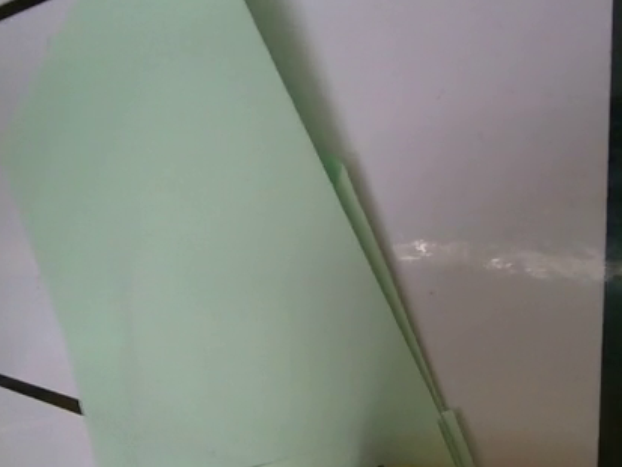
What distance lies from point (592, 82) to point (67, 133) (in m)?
0.118

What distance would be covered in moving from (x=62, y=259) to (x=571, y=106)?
123 millimetres

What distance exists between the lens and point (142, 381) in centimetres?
13.2

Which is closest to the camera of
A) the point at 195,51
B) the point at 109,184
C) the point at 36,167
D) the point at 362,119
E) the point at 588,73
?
the point at 588,73

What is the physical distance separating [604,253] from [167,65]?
0.087 m

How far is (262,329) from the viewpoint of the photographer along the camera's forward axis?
0.349ft

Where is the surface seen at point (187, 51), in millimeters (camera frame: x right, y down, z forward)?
(-23, -34, 116)

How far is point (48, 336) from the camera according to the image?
157 mm

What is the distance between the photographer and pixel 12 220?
0.165 m

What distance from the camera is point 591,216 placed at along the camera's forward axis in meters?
0.071

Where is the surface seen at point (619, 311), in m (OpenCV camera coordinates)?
(0.037, 0.009, 0.069)

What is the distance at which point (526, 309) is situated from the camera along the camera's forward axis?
0.251 ft

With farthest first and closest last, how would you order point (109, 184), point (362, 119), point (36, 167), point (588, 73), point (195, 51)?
point (36, 167), point (109, 184), point (195, 51), point (362, 119), point (588, 73)

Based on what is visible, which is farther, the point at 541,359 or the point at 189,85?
the point at 189,85

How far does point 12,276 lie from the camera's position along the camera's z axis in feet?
0.549

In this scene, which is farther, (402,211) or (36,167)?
(36,167)

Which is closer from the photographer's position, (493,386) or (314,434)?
(493,386)

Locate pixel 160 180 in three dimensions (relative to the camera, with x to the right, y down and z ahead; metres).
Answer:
(-0.030, -0.011, 0.123)

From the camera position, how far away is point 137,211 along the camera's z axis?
0.128 metres

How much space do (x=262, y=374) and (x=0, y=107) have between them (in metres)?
0.111

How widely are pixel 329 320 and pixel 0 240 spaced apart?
11.6 cm

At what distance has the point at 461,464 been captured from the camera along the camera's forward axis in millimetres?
83

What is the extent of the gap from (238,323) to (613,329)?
0.065 m
